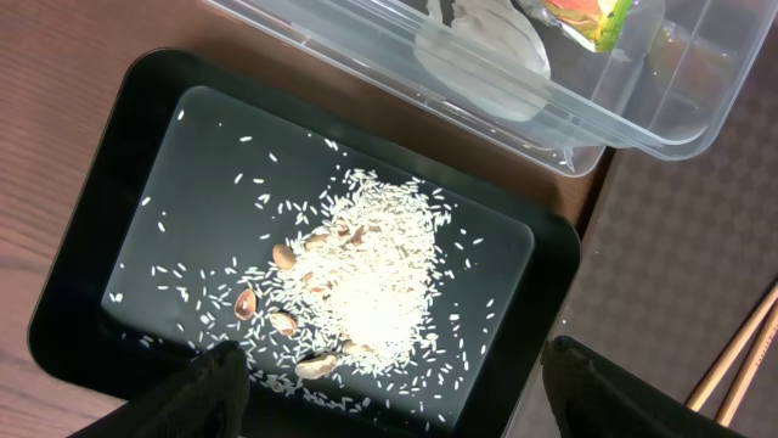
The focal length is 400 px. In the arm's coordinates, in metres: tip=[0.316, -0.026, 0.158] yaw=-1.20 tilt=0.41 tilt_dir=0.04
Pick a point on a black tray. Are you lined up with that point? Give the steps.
Black tray: pixel (85, 347)
Spot straight below the gripper: (355, 253)
Error right in the picture ≈ -0.162 m
Error up in the picture ≈ -0.054 m
Picture right, in the arm's axes = (cos(yaw), sin(yaw)) = (cos(-1.20), sin(-1.20)) = (0.362, -0.932)
Picture up, in the arm's axes = (-sin(yaw), cos(yaw)) = (0.932, 0.362)
Move = error right × picture right + error up × picture up = -0.162 × (0.362, -0.932) + (-0.054) × (0.932, 0.362) = (-0.109, 0.131) m
Target = tip + move = (0.316, -0.026) + (-0.109, 0.131) = (0.207, 0.105) m
Distance to move = √((-0.109)² + 0.131²) = 0.170 m
Lined up (within 0.02 m)? 0.170 ≥ 0.02, so no
